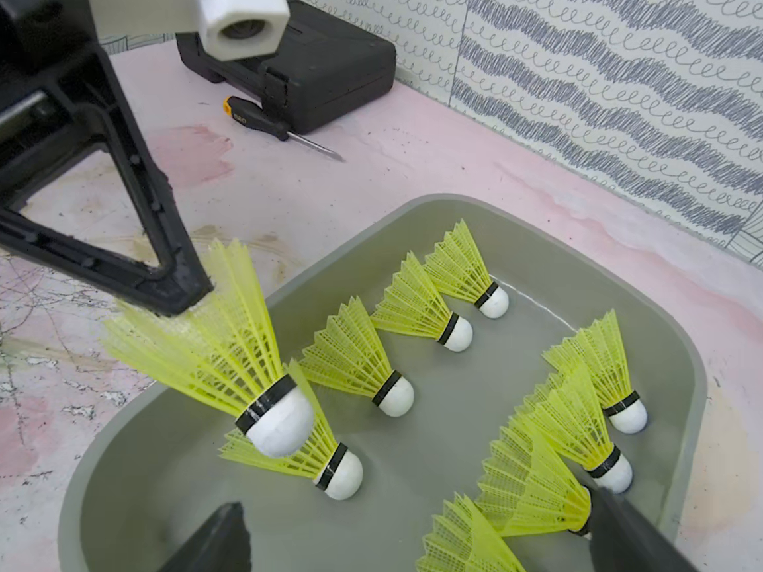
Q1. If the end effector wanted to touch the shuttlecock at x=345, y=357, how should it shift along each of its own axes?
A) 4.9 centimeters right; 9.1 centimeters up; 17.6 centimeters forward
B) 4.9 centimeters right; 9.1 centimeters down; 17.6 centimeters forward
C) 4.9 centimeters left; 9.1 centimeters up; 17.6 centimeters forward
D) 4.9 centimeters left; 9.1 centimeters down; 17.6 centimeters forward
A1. D) 4.9 centimeters left; 9.1 centimeters down; 17.6 centimeters forward

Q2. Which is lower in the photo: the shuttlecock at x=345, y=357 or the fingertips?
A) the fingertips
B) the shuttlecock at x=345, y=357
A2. A) the fingertips

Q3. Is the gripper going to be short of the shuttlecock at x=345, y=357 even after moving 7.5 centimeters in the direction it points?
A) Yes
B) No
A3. A) Yes

